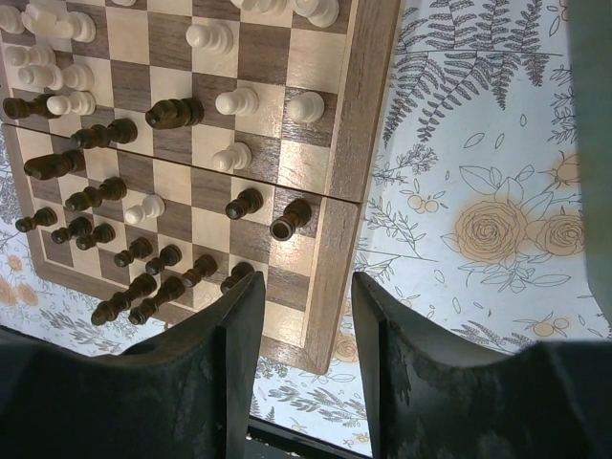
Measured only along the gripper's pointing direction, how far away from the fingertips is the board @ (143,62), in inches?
6.0 in.
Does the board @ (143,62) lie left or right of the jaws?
Left.
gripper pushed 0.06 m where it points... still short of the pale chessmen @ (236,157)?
Yep.
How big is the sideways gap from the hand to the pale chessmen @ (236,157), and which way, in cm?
4.1 cm left.
